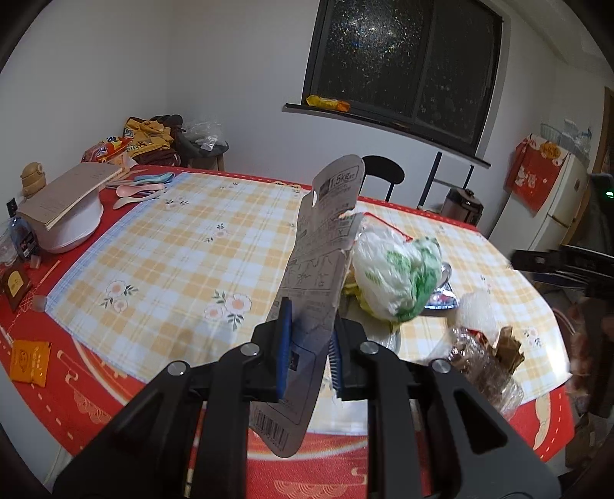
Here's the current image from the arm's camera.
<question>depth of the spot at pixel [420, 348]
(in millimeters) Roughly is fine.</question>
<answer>305 mm</answer>
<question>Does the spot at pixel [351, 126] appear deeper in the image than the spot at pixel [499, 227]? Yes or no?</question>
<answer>no</answer>
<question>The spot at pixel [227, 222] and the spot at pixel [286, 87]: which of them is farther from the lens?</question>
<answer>the spot at pixel [286, 87]</answer>
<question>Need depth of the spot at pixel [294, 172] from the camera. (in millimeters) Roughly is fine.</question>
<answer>1429 mm</answer>
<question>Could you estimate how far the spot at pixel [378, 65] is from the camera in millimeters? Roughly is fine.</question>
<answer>1122 mm</answer>
